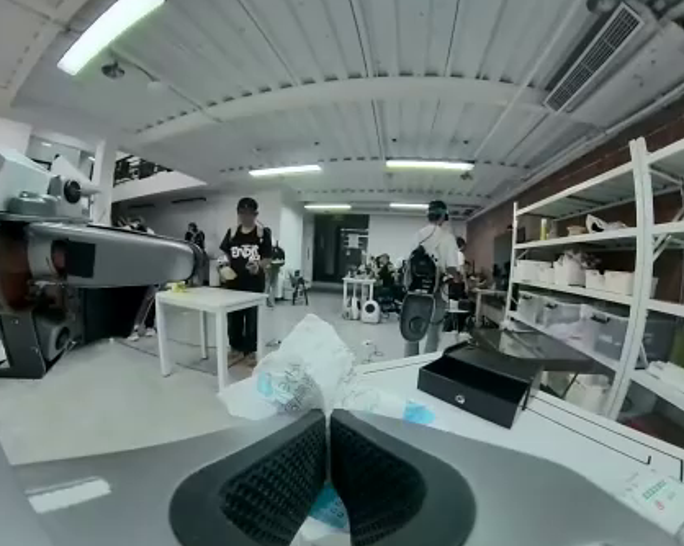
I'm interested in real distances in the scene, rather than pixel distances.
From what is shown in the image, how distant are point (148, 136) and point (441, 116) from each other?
4.011 m

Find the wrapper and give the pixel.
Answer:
(298, 365)

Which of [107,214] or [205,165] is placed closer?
[107,214]

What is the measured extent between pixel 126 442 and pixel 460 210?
23.165 feet

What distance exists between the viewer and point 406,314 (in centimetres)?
233.8

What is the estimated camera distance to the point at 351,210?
18.352 feet

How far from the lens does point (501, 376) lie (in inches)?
20.60

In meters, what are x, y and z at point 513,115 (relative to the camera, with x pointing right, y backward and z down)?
(2.035, -2.357, -1.879)

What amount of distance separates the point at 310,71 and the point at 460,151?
261.9cm

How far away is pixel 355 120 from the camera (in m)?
2.947

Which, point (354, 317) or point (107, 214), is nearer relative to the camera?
point (107, 214)

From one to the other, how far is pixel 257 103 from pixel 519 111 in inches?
117.93

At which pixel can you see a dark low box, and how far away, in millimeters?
(486, 381), 554 millimeters

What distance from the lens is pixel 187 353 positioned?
231.6 cm

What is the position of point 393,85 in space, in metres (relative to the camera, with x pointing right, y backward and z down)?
(0.521, -2.103, -1.843)

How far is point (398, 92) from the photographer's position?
213.4 centimetres

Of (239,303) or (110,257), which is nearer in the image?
(110,257)

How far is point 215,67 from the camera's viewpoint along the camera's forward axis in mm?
1859

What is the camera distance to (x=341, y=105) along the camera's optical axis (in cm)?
262.3
